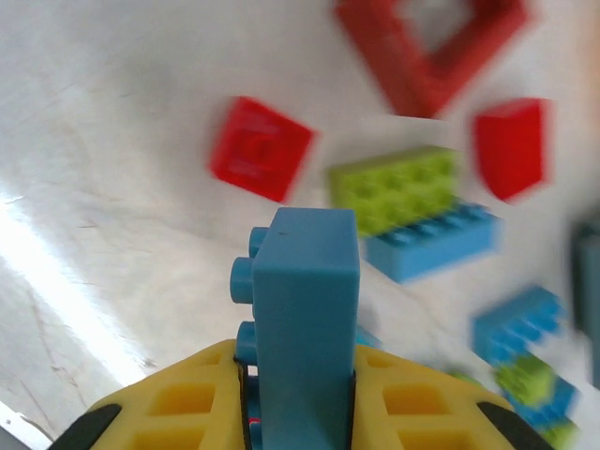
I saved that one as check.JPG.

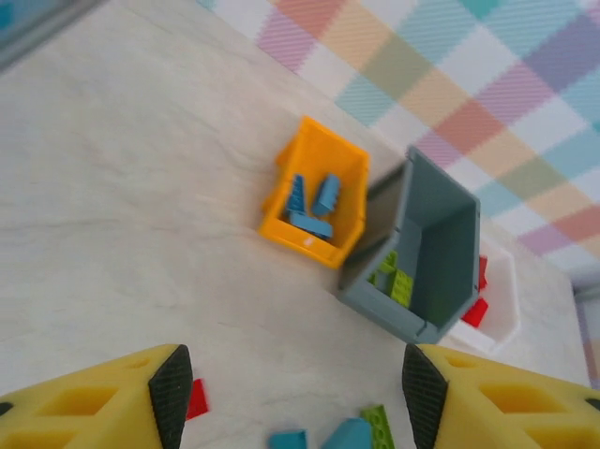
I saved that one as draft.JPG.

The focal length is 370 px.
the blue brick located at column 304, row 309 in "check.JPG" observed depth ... 6.6 centimetres.
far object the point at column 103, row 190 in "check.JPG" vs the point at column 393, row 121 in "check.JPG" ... The point at column 393, row 121 in "check.JPG".
